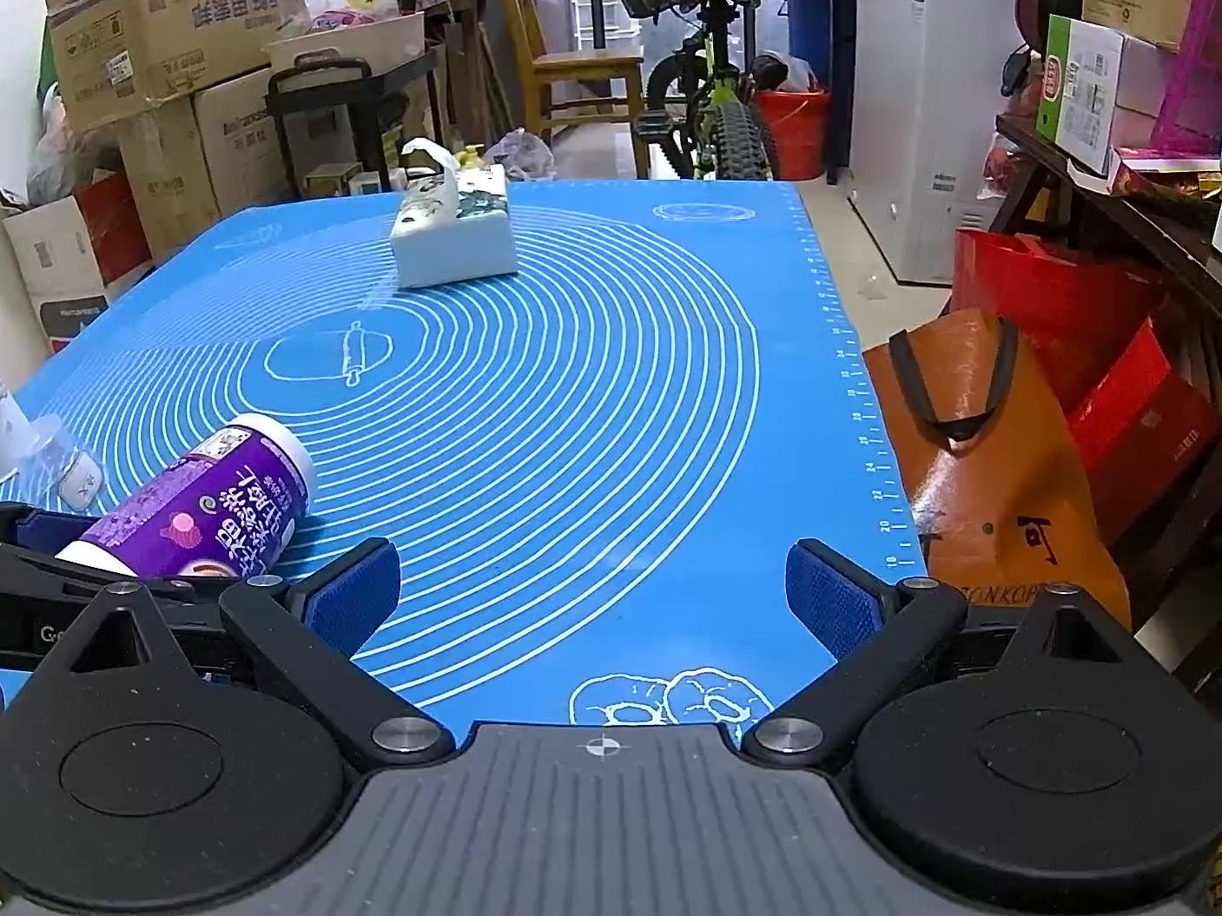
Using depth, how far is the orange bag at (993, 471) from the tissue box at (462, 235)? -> It's about 51.9 centimetres.
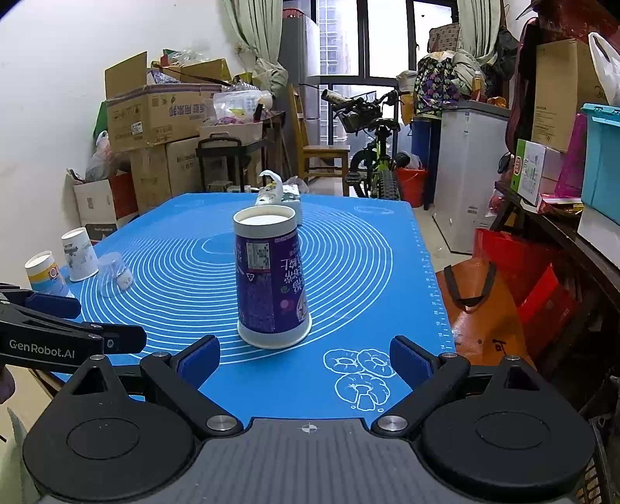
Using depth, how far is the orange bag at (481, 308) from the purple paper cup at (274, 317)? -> It's about 57.0 centimetres.
